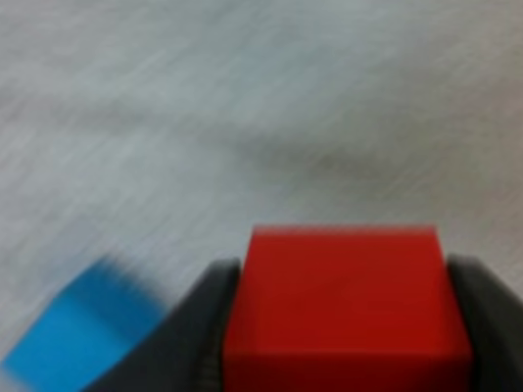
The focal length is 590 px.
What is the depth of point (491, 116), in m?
0.239
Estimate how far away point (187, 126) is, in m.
0.240
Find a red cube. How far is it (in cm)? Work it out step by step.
Pixel: (346, 309)
Edge pixels: (233, 309), (457, 309)
Size in pixels = 457 − 233 = 224 px
Actual size ≈ 4.1 cm
Distance from the camera = focal length × actual size ÷ size in pixels = 590 × 4.1 ÷ 224 = 10.8 cm
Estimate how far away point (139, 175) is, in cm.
24.3
